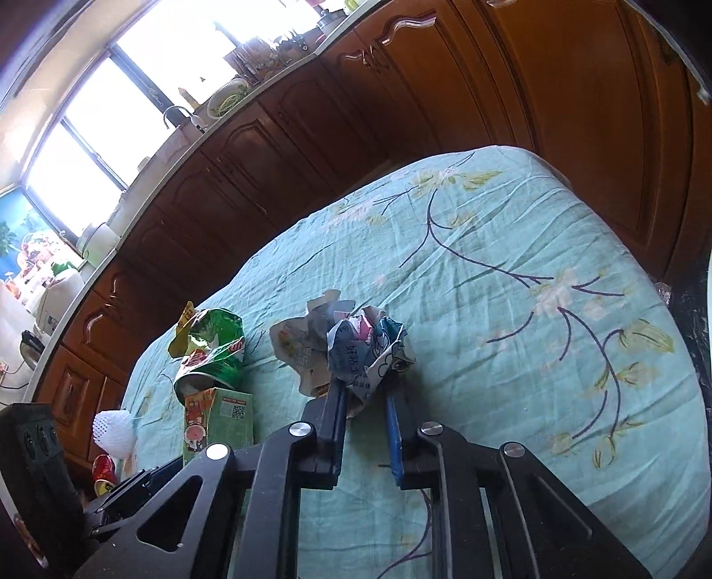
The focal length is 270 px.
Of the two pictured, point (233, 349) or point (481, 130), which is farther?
point (481, 130)

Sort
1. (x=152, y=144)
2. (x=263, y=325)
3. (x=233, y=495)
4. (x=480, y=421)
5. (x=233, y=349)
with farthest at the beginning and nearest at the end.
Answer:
(x=152, y=144) → (x=263, y=325) → (x=233, y=349) → (x=480, y=421) → (x=233, y=495)

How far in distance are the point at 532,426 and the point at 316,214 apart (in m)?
0.443

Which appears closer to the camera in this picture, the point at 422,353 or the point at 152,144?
the point at 422,353

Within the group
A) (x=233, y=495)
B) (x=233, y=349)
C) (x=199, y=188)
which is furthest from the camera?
(x=199, y=188)

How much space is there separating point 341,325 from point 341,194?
4.567 feet

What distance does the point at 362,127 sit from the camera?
1181mm

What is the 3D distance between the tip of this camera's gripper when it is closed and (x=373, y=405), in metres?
0.015

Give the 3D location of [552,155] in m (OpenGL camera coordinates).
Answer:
(0.441, 0.347, -0.448)

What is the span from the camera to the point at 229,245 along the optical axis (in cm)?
129.1

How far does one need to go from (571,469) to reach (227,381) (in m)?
0.209

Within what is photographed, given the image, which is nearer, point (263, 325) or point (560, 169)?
point (263, 325)

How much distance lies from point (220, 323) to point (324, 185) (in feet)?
4.154

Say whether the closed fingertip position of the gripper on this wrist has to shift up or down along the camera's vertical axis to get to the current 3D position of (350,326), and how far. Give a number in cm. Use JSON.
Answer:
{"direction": "up", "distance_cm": 2.7}

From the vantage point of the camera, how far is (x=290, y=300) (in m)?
0.230

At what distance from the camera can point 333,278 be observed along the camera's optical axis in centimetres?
21.2

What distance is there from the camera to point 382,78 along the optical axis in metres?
0.731

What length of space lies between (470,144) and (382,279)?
779mm

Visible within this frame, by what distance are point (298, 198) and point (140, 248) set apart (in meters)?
0.904

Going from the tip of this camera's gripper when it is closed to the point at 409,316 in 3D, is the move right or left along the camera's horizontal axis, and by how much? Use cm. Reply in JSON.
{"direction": "right", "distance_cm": 2.6}

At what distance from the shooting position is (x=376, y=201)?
242mm

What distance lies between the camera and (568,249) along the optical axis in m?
0.111

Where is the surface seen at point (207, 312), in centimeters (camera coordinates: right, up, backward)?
(-14.0, -0.6, -22.1)

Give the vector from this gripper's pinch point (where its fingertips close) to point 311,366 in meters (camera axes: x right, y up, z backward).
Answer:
(-0.026, 0.007, -0.002)

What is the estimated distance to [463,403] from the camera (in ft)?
0.353

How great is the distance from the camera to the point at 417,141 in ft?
3.136

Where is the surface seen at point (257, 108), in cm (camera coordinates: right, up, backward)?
(-47.9, 90.8, -95.0)
